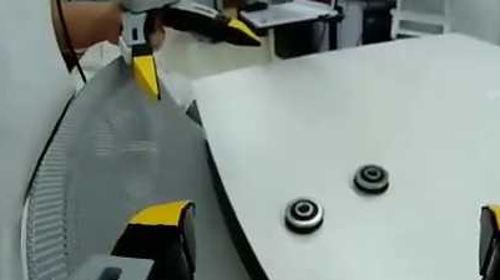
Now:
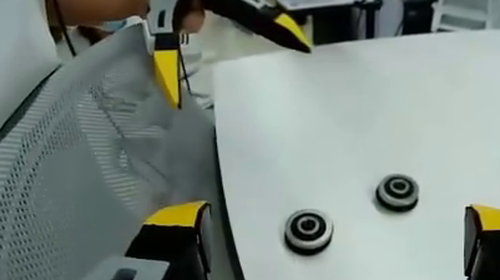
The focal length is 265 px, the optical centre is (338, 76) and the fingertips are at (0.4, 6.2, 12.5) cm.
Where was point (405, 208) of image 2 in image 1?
[379, 190]
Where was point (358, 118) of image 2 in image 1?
[330, 121]
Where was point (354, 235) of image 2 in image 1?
[339, 215]
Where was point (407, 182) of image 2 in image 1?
[378, 170]
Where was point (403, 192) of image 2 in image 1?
[376, 178]
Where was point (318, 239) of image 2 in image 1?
[313, 219]
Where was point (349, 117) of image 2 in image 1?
[323, 121]
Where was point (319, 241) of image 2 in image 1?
[313, 221]
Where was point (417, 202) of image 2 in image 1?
[388, 185]
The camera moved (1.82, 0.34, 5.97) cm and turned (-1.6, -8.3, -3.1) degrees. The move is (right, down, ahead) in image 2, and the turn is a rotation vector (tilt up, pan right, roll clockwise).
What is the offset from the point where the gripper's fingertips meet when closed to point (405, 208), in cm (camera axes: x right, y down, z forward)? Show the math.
Match in image 1: (379, 190)
Lens distortion: too large to triangulate
Depth by eye ≈ 23.0 cm
Right of the camera ≈ 6.5 cm
Down from the camera ≈ 12.9 cm
From the fingertips = (right, down, depth) - fingertips = (6.5, 12.9, 23.0) - (0.4, 6.2, 12.5) = (6.1, 6.7, 10.5) cm
If I closed now, would that point be between the fingertips? no
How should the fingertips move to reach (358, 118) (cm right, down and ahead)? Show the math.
Match in image 1: (330, 121)
Lens distortion: small
Corrected for the turn = (330, 121) rotated by (1.6, 8.3, 3.1) degrees = (366, 114)
Shift in x = 366 - 358 = 8 px, too small to triangulate
Depth by eye ≈ 39.0 cm
Right of the camera = (x - centre x) × depth / focal length = (358 - 338) × 39.0 / 265 = 2.9 cm
Down from the camera = (y - centre y) × depth / focal length = (118 - 76) × 39.0 / 265 = 6.2 cm
From the fingertips = (right, down, depth) - fingertips = (2.9, 6.2, 39.0) - (0.4, 6.2, 12.5) = (2.5, 0.0, 26.5) cm
If I closed now, would that point be between the fingertips? no
